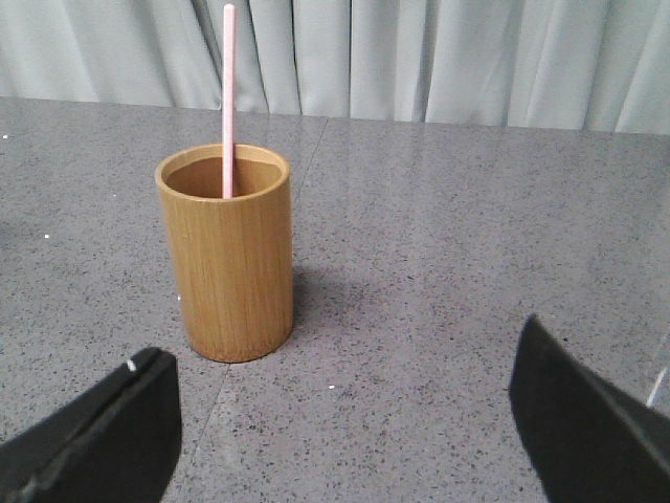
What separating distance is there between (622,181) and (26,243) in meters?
0.62

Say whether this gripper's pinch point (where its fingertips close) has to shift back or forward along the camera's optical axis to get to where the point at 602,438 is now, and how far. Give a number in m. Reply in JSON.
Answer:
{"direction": "back", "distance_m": 0.036}

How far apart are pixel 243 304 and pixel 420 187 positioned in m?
0.31

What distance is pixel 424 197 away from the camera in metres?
0.56

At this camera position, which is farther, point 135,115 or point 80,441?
point 135,115

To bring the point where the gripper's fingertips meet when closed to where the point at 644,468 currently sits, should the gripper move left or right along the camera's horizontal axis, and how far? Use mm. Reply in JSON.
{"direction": "right", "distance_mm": 39}

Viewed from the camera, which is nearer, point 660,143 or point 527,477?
point 527,477

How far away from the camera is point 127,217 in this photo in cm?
52.1

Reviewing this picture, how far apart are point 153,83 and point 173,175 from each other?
1.629 ft

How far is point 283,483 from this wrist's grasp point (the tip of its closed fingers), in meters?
0.20

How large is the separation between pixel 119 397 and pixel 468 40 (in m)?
0.68

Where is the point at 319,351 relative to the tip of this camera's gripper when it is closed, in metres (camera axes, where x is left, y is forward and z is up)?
(0.011, 0.255, -0.049)

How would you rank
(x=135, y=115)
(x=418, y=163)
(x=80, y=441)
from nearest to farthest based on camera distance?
1. (x=80, y=441)
2. (x=418, y=163)
3. (x=135, y=115)

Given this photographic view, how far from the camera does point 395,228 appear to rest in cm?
50.6

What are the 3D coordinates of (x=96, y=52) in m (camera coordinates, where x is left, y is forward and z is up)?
(0.338, 0.749, 0.268)

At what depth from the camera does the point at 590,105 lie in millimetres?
700

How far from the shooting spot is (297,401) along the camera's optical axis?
33.5cm

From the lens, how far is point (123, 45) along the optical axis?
73.7cm

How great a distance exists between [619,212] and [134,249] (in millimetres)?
481

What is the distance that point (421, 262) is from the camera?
18.14 inches

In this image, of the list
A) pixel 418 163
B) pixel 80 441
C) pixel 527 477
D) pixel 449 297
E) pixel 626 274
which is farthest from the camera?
pixel 418 163

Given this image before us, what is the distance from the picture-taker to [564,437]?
92 mm

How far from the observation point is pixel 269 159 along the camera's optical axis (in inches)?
13.61

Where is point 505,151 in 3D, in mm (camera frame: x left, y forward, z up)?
(-220, 657, 112)

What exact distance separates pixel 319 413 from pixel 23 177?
1.532 ft

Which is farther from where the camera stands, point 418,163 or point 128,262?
point 418,163

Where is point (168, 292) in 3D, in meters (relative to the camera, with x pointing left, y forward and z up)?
(0.134, 0.424, -0.044)
